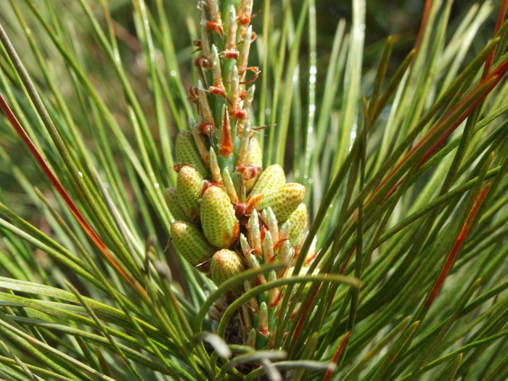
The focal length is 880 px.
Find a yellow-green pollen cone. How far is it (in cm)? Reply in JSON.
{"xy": [218, 218], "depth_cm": 19.7}
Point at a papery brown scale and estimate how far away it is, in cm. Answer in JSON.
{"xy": [226, 138], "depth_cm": 20.4}
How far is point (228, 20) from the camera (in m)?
0.20
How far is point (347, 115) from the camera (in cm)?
25.1
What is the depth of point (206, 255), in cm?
20.7
